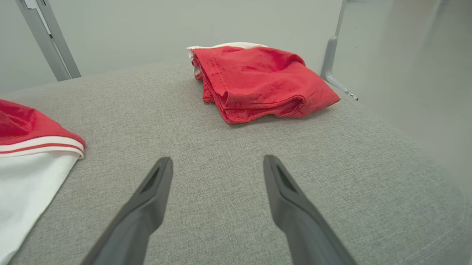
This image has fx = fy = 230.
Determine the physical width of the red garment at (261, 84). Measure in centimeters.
That'd be about 14.6 cm.

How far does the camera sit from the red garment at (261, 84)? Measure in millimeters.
I'd estimate 271 mm.

